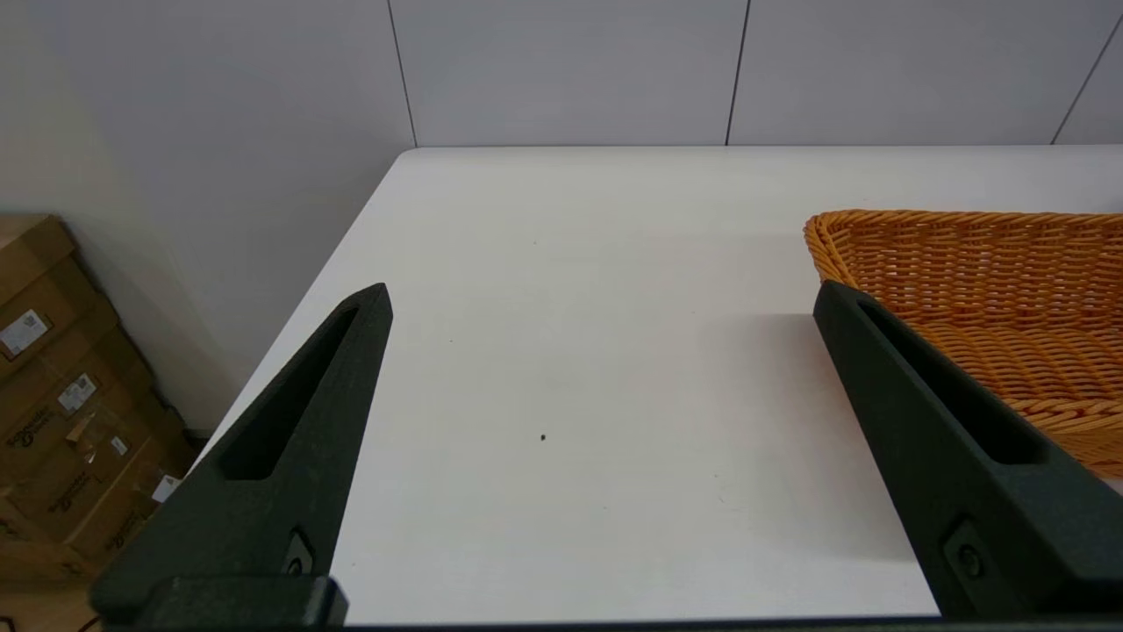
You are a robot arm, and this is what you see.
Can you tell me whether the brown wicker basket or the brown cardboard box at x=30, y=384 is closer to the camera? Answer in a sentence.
Of the brown wicker basket and the brown cardboard box at x=30, y=384, the lower depth value goes to the brown wicker basket.

